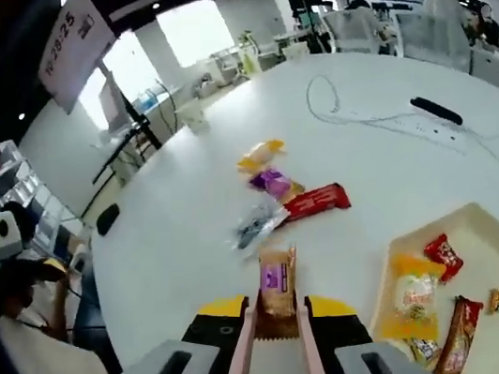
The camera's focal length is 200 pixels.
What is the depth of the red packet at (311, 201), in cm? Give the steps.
Physical span ≈ 7.3 cm
Edge pixels: (285, 208), (346, 194)
Apparent span = √((346 - 285)² + (208 - 194)²) = 63 px
Depth = focal length × physical span / apparent span = 200 × 7.3 / 63 = 23.2 cm
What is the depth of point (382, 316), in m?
0.123
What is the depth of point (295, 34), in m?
2.565
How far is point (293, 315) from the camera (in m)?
0.112
